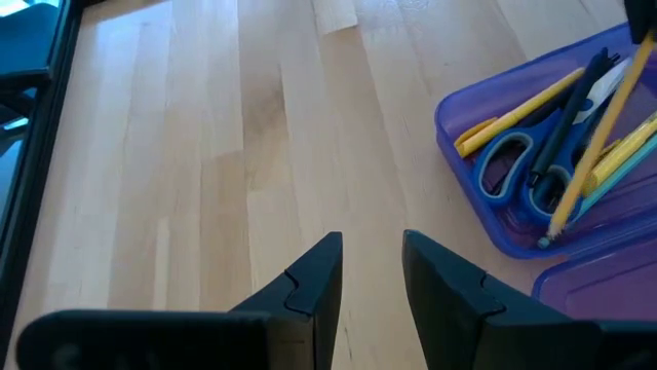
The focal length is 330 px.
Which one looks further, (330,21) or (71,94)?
(71,94)

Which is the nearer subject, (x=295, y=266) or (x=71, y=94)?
(x=295, y=266)

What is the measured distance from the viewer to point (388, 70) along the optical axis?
340 mm

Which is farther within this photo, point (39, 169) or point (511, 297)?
point (39, 169)

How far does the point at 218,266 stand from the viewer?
298mm

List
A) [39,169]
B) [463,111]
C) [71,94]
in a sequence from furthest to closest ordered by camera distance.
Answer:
[71,94] > [39,169] > [463,111]

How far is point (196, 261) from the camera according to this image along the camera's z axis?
0.997 ft

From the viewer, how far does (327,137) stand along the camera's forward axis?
32.5 centimetres

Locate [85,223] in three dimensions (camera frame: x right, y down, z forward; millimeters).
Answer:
(-259, 37, 347)

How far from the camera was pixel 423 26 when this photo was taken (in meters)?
0.352

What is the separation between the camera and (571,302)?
0.229 meters

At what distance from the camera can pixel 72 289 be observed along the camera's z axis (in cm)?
32.0

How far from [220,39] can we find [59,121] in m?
0.229

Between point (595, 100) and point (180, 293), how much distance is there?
1.262 ft

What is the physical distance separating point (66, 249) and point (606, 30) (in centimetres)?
55.5

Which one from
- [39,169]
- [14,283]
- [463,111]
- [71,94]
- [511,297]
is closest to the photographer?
[511,297]

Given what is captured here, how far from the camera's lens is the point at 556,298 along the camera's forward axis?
0.232m

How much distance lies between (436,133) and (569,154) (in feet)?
0.331

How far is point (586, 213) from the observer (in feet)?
0.797

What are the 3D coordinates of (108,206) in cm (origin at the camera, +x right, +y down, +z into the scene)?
(-23.7, 1.8, 35.0)

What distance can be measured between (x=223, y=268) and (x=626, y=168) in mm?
331

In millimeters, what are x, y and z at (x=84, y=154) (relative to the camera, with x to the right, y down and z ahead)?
(-289, -40, 385)

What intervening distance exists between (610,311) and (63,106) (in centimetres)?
60.4
